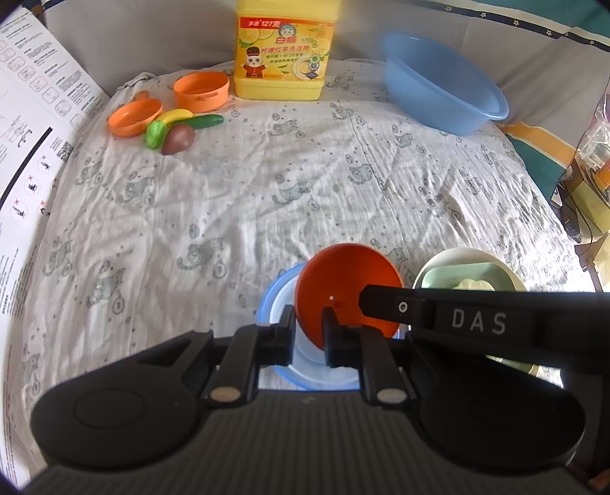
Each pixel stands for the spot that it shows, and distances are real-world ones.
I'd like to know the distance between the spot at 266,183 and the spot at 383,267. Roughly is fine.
21 centimeters
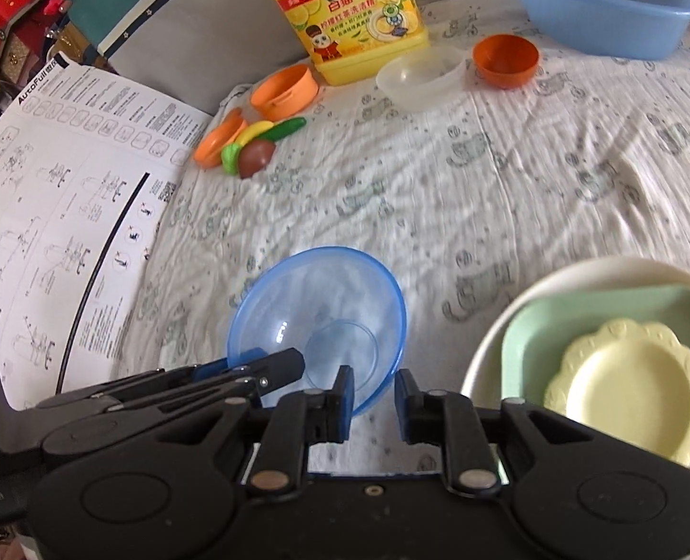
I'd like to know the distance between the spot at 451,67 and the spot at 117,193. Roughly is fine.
53 centimeters
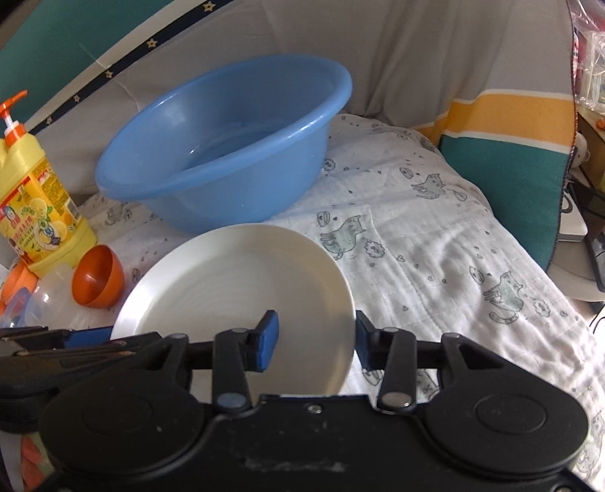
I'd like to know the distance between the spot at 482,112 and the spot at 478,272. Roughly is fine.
21 centimeters
